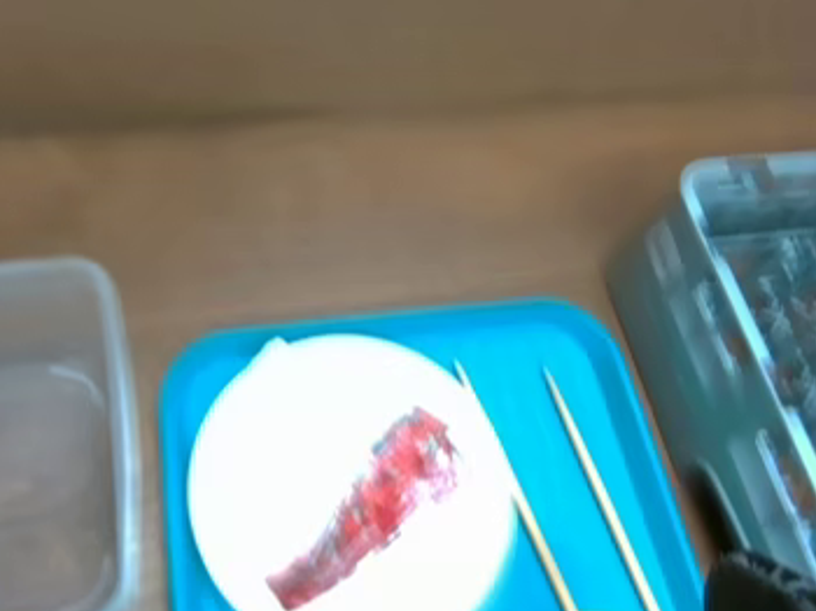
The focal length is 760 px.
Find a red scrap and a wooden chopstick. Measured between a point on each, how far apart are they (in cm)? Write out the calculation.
Red scrap: pixel (409, 476), depth ≈ 42.8 cm
Wooden chopstick: pixel (570, 425), depth ≈ 49.5 cm
Gap across the image ≈ 11.2 cm
Depth gap = 49.5 - 42.8 = 6.7 cm
Total distance = √(gap across the image² + depth gap²) = √(11.2² + 6.7²) = 13.1 cm
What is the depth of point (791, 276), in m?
0.550
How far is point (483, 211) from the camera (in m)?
0.576
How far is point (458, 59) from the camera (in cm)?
55.8
